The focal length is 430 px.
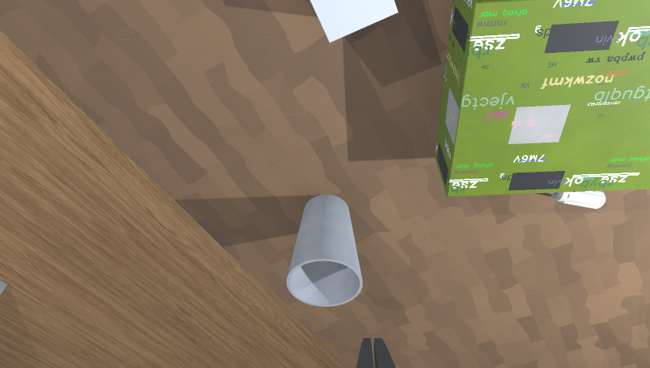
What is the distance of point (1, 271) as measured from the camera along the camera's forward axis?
2137mm

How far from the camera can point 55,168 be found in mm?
1715

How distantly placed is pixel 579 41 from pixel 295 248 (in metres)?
0.321

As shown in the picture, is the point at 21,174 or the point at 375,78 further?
the point at 21,174

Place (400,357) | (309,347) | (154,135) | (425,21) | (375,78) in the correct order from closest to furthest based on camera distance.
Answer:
(425,21)
(375,78)
(154,135)
(400,357)
(309,347)

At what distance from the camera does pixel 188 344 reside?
8.321 ft

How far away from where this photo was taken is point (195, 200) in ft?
1.742

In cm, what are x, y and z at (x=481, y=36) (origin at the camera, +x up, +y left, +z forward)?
(11.2, -11.9, 32.6)

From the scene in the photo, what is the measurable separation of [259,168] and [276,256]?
15.3 centimetres

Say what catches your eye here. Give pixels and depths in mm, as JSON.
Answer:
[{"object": "cup", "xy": [328, 244], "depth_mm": 445}, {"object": "box", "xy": [546, 97], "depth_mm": 357}, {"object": "screwdriver", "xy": [581, 198], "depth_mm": 486}]

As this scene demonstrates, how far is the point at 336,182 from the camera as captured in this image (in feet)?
1.665

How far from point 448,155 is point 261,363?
2.557 m

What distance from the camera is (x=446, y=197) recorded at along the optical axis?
1.702 ft

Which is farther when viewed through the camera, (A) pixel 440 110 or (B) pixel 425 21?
(A) pixel 440 110

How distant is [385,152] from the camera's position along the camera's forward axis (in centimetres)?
47.9

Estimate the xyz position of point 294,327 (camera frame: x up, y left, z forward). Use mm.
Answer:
(-800, 169, 2398)

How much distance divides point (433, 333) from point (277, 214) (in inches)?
14.02

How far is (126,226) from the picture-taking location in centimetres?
191.7
